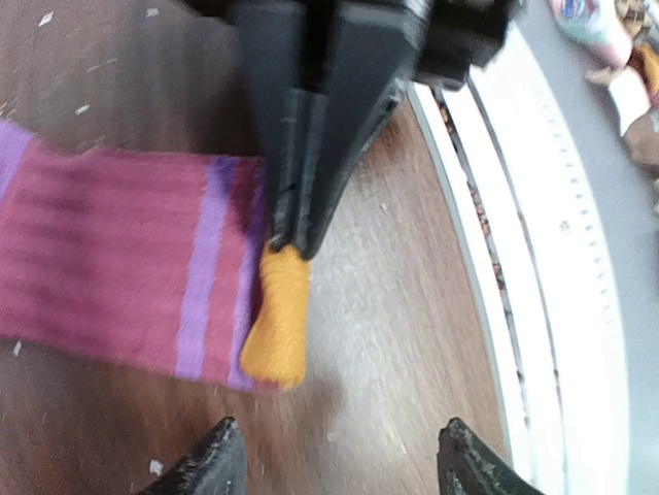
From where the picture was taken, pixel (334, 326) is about 134 mm away.
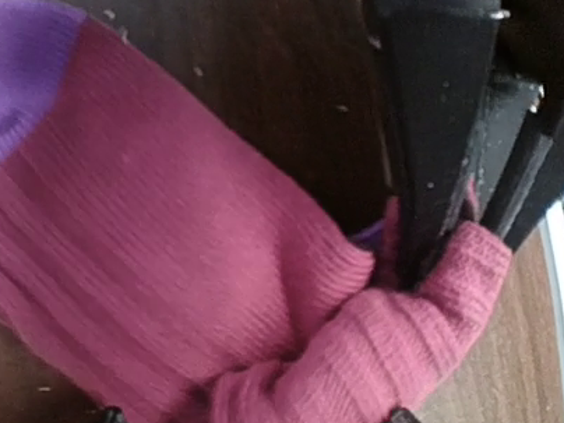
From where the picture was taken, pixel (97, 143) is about 104 mm away.
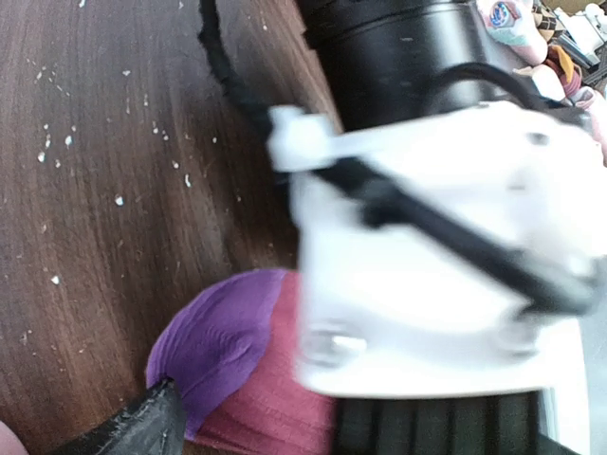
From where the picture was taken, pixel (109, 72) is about 122 mm away.
